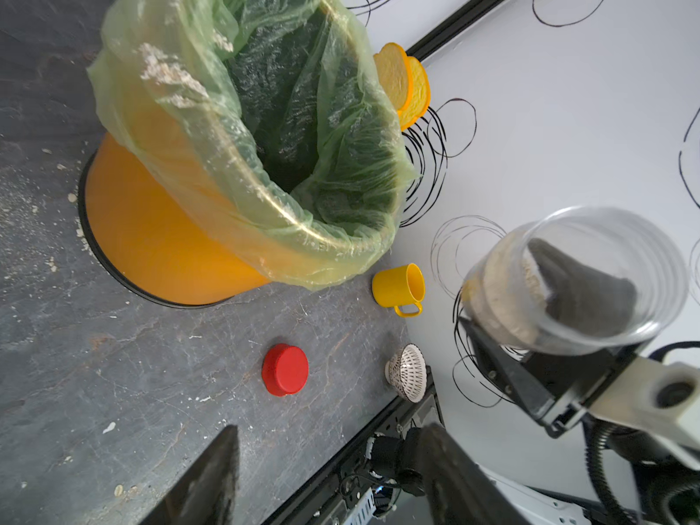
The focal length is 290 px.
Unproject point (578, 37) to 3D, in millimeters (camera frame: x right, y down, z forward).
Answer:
(423, -392, 583)

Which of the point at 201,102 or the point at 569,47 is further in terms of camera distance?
the point at 569,47

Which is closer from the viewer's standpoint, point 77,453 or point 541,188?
point 77,453

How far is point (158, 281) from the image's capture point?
297 mm

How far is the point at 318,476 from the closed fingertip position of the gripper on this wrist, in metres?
0.46

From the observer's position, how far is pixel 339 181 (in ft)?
1.09

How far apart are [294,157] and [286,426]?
36.7 cm

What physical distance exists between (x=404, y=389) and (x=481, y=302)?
440 mm

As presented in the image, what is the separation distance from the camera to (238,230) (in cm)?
18.4

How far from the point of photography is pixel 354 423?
556 millimetres

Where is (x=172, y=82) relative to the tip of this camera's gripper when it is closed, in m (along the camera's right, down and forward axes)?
(-0.079, -0.132, 0.041)

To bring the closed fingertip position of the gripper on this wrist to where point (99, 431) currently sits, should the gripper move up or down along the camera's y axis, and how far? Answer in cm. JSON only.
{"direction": "down", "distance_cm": 10.6}

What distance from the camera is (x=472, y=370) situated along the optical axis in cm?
75.6

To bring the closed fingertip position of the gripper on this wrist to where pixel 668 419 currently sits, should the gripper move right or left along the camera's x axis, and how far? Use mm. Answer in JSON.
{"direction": "right", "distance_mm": 180}

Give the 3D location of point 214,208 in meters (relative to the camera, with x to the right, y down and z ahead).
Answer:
(-0.085, -0.031, 0.177)

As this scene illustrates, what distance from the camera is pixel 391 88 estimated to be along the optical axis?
19.38 inches

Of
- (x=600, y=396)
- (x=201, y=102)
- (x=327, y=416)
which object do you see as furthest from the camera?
(x=327, y=416)

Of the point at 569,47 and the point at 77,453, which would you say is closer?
the point at 77,453

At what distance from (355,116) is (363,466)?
0.54 meters

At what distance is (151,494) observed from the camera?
296mm

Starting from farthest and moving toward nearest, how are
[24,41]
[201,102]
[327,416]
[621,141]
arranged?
1. [621,141]
2. [327,416]
3. [24,41]
4. [201,102]

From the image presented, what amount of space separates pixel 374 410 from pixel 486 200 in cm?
50.2

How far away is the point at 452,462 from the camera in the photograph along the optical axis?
0.245 ft

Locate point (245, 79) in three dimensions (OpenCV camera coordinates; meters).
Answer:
(-0.108, -0.175, 0.295)

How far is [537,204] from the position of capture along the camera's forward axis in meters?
0.64

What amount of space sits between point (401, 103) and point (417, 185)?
32.1 cm

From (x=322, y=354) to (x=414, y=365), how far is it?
0.27 metres
